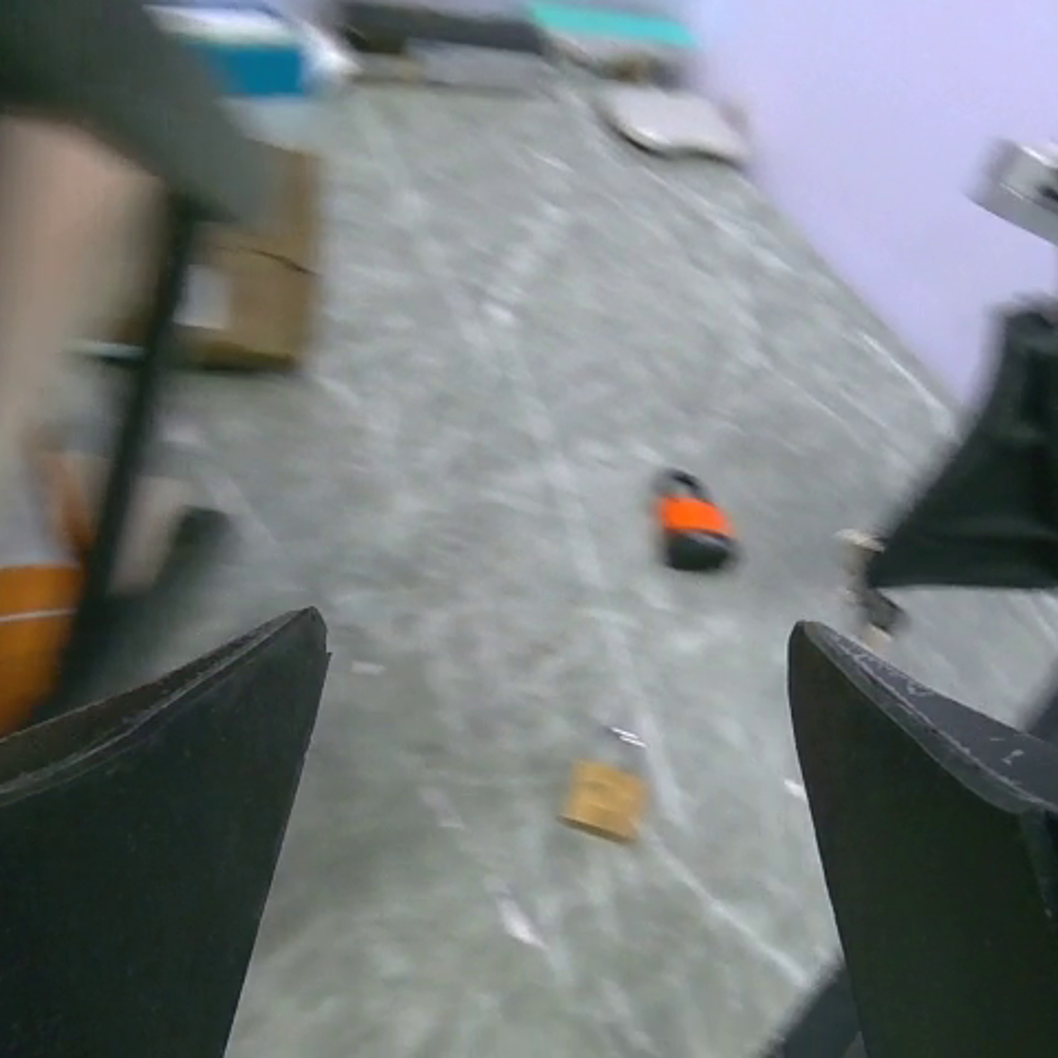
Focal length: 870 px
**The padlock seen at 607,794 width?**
3.8 cm or so.

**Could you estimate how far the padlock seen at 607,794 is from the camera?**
Depth: 42.4 cm.

